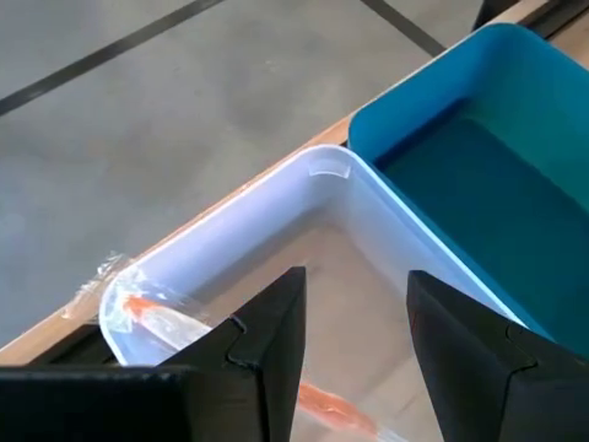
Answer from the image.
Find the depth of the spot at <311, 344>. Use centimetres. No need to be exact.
20 cm
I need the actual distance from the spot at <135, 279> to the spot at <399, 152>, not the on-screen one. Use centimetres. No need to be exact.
16 cm
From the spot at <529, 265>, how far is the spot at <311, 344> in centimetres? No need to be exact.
13 cm
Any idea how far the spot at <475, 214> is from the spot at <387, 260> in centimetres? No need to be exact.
6 cm
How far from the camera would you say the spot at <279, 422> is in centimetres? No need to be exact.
7 cm
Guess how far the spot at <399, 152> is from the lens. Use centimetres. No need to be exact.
24 cm
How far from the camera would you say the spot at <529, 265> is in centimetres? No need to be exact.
21 cm
